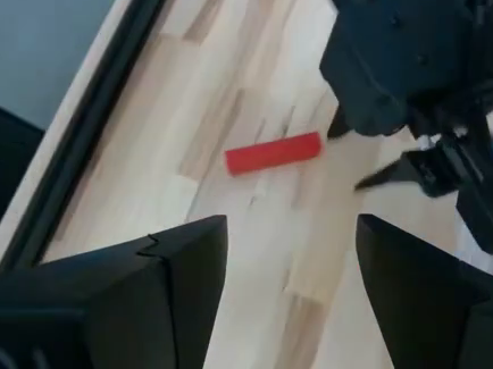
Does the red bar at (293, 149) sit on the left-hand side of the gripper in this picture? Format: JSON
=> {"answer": false}
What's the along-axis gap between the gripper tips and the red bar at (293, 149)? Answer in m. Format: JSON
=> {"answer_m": 0.177}
